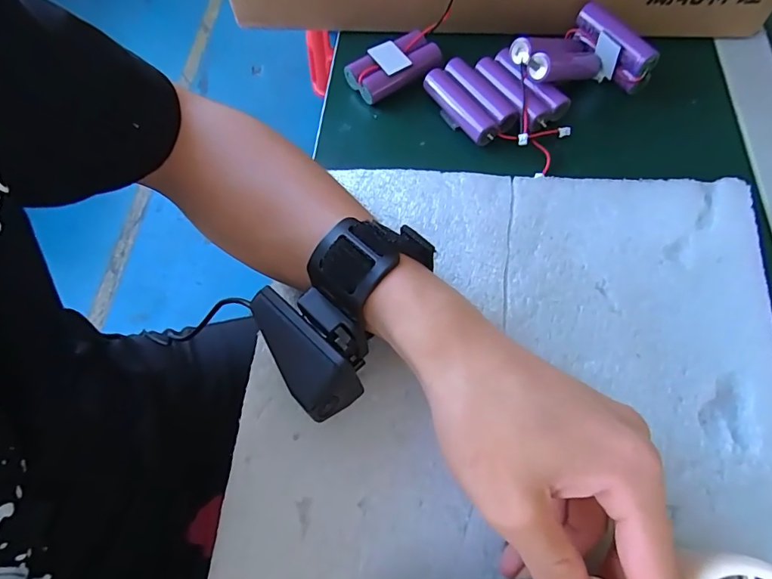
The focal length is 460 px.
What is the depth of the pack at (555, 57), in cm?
32.4
